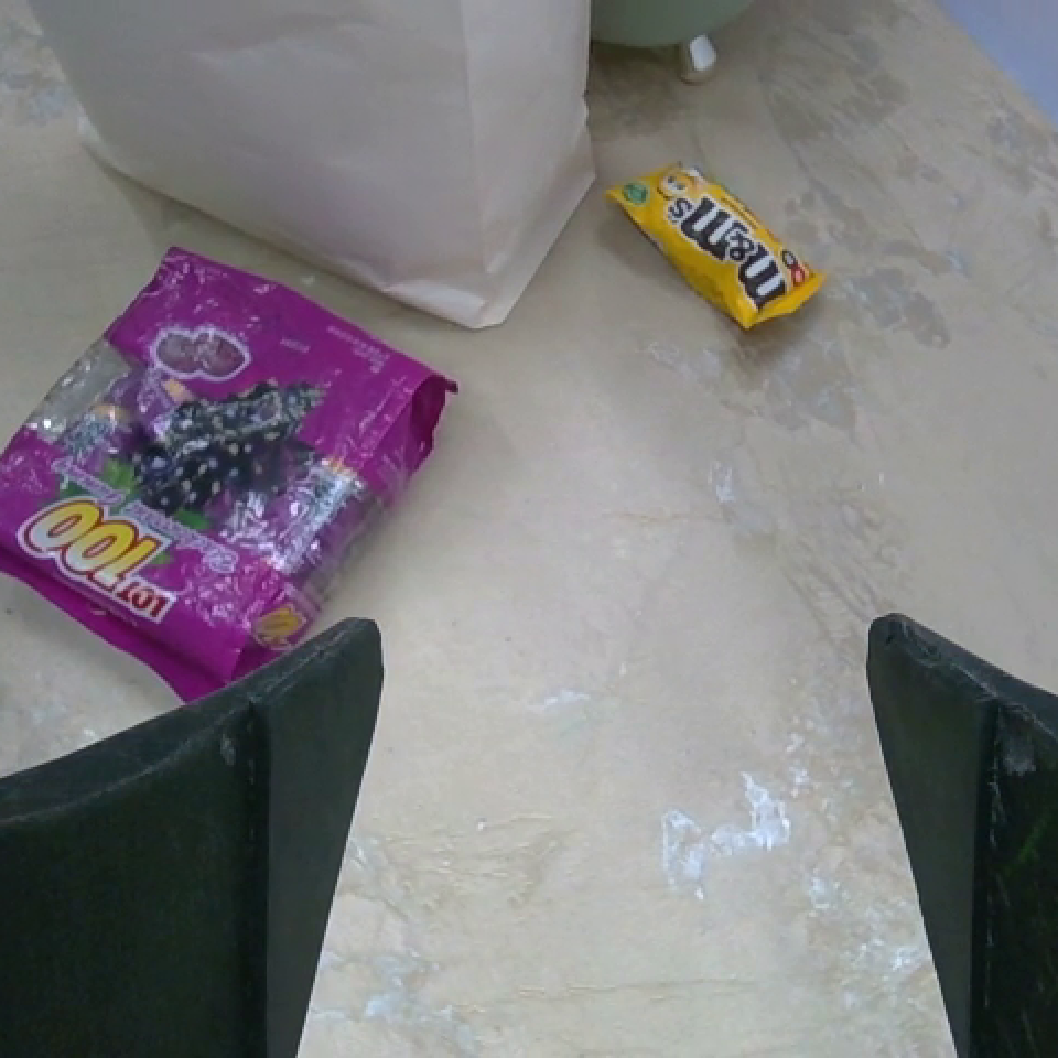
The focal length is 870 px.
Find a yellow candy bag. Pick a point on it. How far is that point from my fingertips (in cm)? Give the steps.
Where the fingertips would meet: at (623, 632), depth ~ 15.0 cm
Yellow candy bag: at (719, 247), depth ~ 45.6 cm
Ahead = object depth - fingertip depth = 45.6 - 15.0 = 30.6 cm
Right of the fingertips ~ 4.9 cm
Down from the fingertips ~ -17.0 cm
Straight-line distance = sqrt(ahead**2 + right**2 + down**2) = sqrt(30.6**2 + 4.9**2 + (-17.0)**2) = 35.3 cm
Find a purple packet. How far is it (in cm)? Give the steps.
Location: (186, 494)
Edge pixels: (87, 625), (310, 302)
Apparent span = sqrt((310 - 87)**2 + (625 - 302)**2) = 393 px
True span ~ 16.0 cm
Distance from the camera = focal length * true span / apparent span = 870 * 16.0 / 393 = 35.4 cm
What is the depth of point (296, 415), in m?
0.356
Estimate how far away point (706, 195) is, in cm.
46.4
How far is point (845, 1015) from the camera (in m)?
0.346
